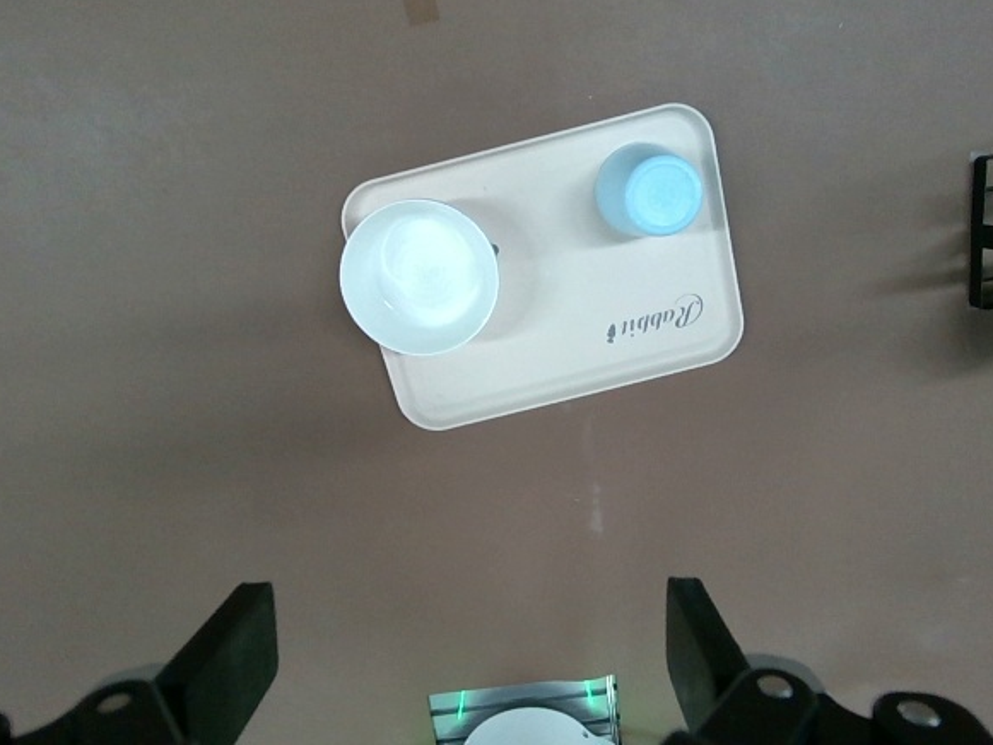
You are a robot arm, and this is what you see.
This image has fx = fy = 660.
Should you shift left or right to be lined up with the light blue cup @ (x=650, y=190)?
I'd say right.
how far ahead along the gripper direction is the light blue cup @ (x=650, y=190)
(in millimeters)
303 millimeters along the approach axis.
